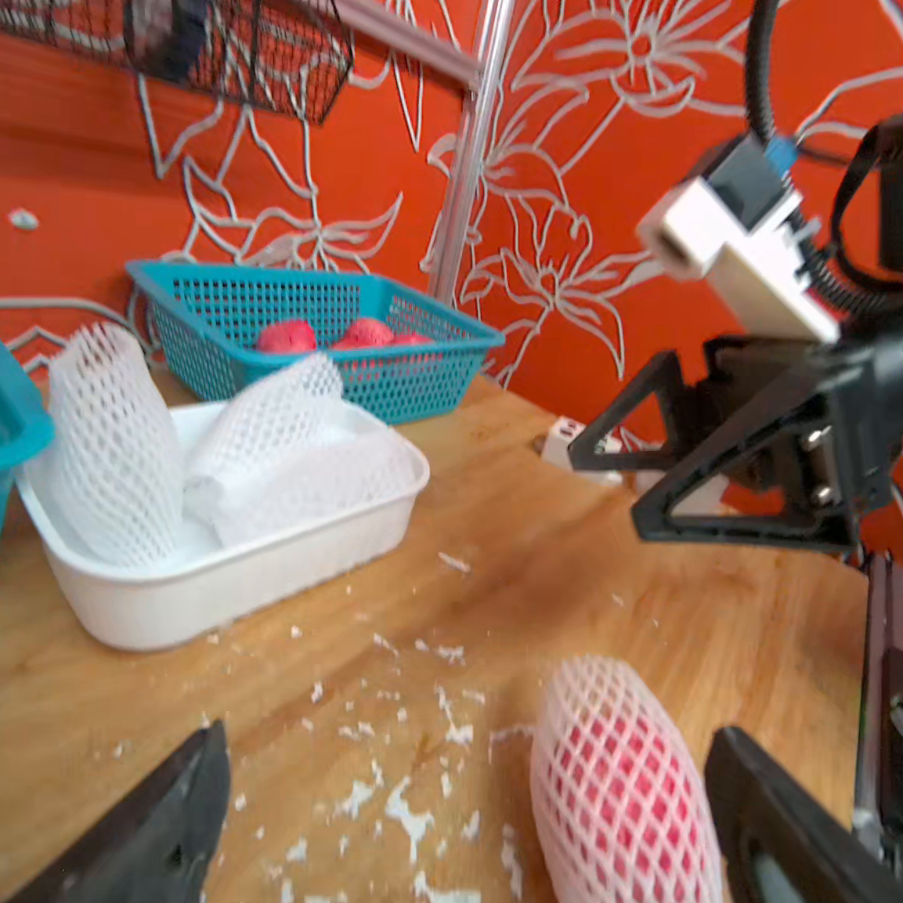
Ignoring sideways offset, the white tray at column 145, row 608 is ahead of the fingertips along the approach axis by 0.144 meters.
Seen from the wrist camera, the white tray is offset from the fingertips by 0.166 meters left.
